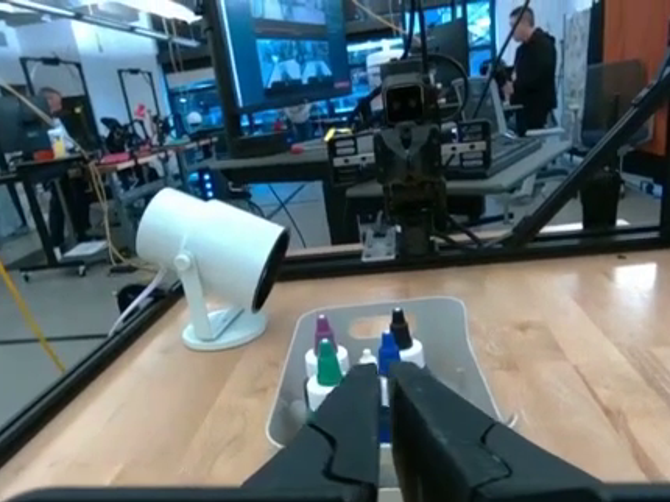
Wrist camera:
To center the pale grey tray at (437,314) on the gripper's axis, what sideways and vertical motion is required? Move the gripper 80 mm to the right and 116 mm down.
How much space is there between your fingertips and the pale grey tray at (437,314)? 336 mm, roughly.
